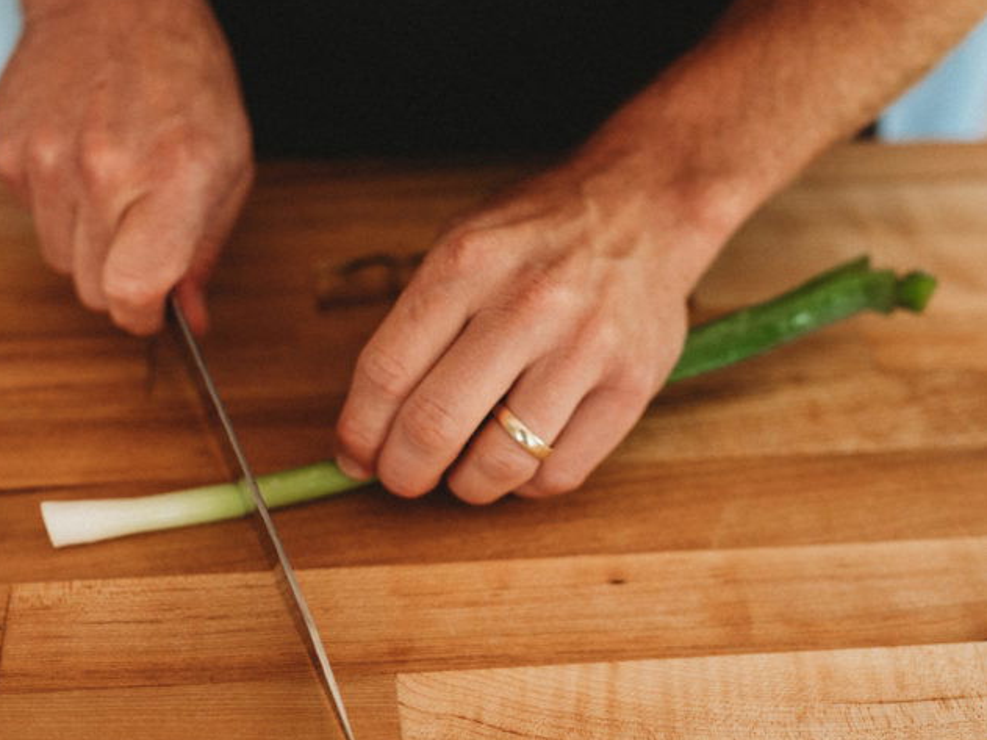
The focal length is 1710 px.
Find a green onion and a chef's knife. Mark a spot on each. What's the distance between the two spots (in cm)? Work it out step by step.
Green onion: pixel (330, 482), depth ~ 52.2 cm
Chef's knife: pixel (266, 524), depth ~ 48.7 cm
Offset across the image ~ 2.0 cm
Depth offset = 52.2 - 48.7 = 3.5 cm
Total distance = sqrt(offset across the image**2 + depth offset**2) = sqrt(2.0**2 + 3.5**2) = 4.0 cm
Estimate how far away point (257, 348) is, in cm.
57.7
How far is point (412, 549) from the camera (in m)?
0.515
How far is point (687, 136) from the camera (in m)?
0.545
